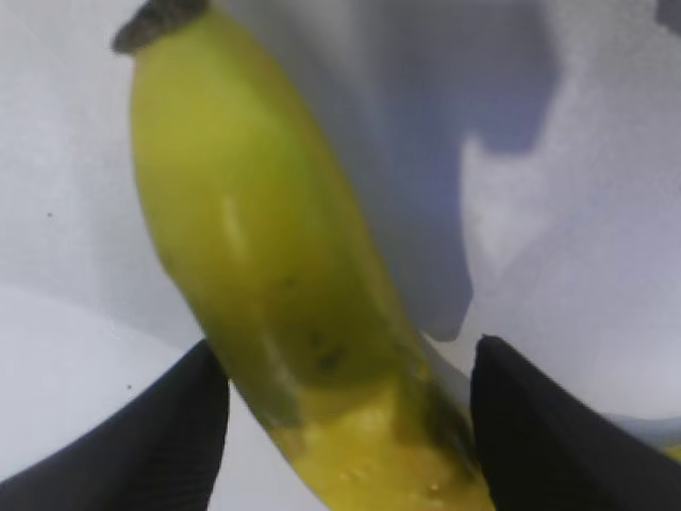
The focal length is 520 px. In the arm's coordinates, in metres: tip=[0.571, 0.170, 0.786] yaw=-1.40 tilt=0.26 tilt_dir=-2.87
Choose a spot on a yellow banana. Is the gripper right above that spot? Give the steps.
Yellow banana: at (261, 238)
Going straight down, the gripper lands at: (351, 376)
Offset right in the picture ≈ -0.014 m
Offset up in the picture ≈ 0.053 m
Picture right, in the arm's axes = (cos(yaw), sin(yaw)) = (cos(-1.40), sin(-1.40)) = (0.170, -0.985)
Picture up, in the arm's axes = (-sin(yaw), cos(yaw)) = (0.985, 0.170)
Move = offset right · picture right + offset up · picture up = -0.014 · (0.170, -0.985) + 0.053 · (0.985, 0.170) = (0.050, 0.023) m
Goal = tip + move = (0.571, 0.170) + (0.050, 0.023) = (0.621, 0.193) m
Length of the move = √(0.050² + 0.023²) = 0.055 m
Lined up (within 0.02 m)? 0.055 ≥ 0.02, so no
